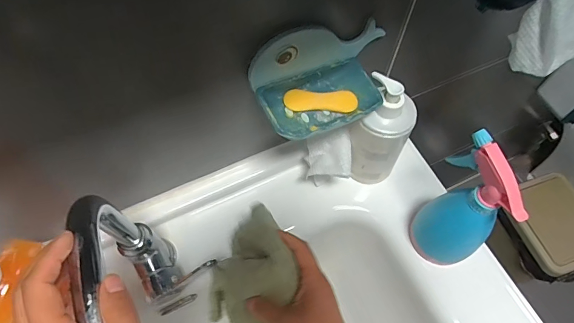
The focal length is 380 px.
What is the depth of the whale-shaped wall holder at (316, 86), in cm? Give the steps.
Opposite edges: (247, 79), (372, 79)
True size ≈ 13.4 cm
Size in the image = 372 − 247 = 125 px
Distance from the camera = focal length × true size / size in the image = 380 × 13.4 / 125 = 40.7 cm
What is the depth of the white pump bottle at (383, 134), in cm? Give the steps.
Opposite edges: (399, 82), (360, 182)
True size ≈ 13.8 cm
Size in the image = √((399 − 360)² + (182 − 82)²) = 107 px
Distance from the camera = focal length × true size / size in the image = 380 × 13.8 / 107 = 49.0 cm
